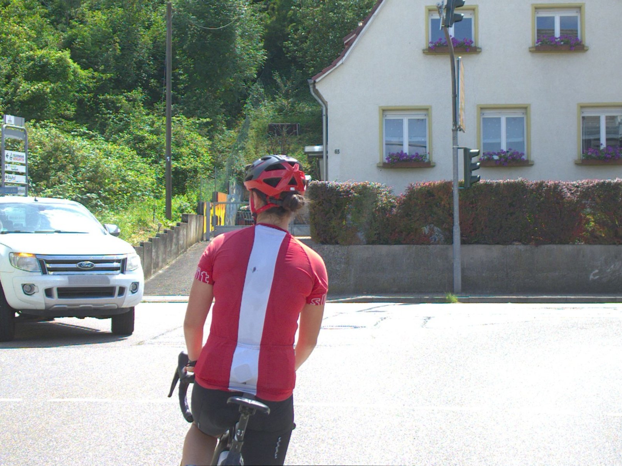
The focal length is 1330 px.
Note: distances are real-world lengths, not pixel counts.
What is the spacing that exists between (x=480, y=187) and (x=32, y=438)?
21.1 metres

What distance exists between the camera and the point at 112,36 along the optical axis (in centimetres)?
5309

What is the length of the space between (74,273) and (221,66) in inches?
1531

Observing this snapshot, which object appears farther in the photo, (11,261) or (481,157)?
(481,157)

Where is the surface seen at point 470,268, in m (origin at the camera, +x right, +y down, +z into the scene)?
(3.49, 0.77, 29.15)

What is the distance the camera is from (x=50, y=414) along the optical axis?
399 inches

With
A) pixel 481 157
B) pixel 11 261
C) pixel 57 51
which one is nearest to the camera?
pixel 11 261

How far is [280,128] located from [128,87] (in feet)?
24.5

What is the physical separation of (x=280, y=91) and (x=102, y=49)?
13.1 m

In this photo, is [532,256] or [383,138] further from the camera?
[383,138]

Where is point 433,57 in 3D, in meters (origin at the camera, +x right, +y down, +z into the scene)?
(3.20, -4.58, 34.98)

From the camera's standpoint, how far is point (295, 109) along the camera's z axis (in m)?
60.8

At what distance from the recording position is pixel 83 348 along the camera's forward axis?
1533 cm

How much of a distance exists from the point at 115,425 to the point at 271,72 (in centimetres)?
5614

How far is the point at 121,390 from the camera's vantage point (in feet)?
38.0

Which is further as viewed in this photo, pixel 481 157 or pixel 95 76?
pixel 95 76

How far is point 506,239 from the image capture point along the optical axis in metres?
29.5

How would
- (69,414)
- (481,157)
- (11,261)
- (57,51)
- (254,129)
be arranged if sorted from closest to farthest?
(69,414) < (11,261) < (481,157) < (57,51) < (254,129)

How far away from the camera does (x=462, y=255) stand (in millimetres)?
29584

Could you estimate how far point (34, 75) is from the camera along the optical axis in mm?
43606

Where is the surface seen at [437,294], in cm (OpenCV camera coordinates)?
(274, 132, 2882)

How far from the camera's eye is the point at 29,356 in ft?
47.5

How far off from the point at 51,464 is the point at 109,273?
8.25 m
